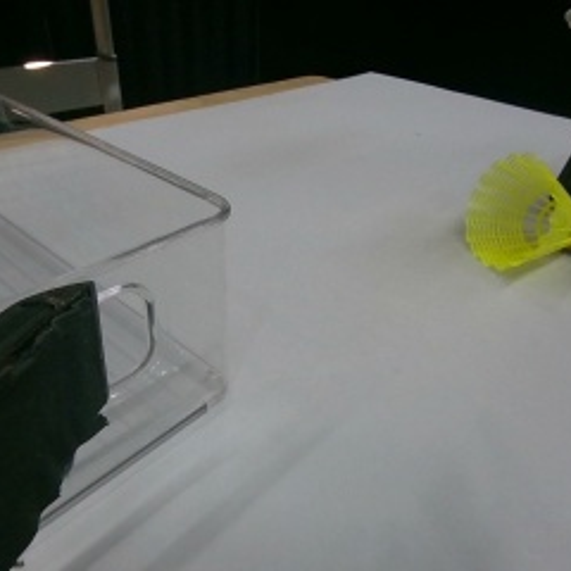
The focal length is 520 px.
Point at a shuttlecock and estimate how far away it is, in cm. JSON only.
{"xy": [529, 222], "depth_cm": 29.4}
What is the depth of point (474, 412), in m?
0.20
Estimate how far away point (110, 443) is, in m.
0.17
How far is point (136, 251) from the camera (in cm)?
13.7
